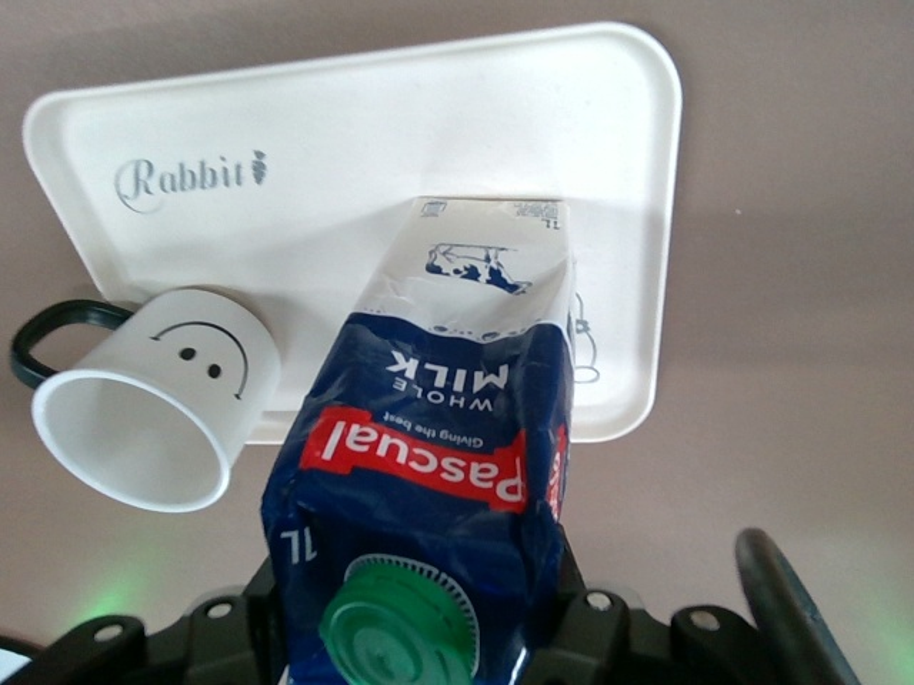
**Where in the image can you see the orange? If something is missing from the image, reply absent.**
absent

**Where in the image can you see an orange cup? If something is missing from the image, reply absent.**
absent

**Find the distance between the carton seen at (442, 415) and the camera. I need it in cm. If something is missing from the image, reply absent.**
About 13.8 cm.

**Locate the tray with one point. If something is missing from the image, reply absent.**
(359, 156)

